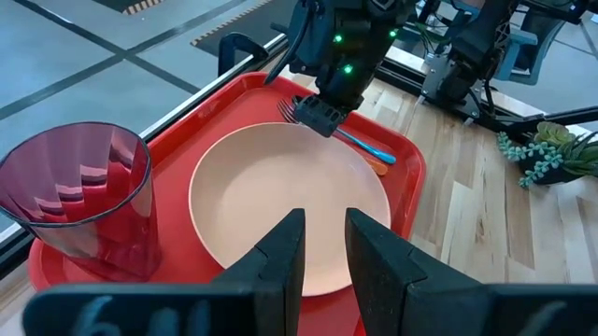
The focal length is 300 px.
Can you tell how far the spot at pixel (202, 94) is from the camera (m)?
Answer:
0.497
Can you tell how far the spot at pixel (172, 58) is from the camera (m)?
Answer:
2.027
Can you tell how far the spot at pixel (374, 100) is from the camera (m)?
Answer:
0.621
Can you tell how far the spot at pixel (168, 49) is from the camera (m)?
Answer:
2.082
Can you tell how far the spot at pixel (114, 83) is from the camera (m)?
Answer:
1.765
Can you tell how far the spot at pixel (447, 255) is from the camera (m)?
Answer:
0.416
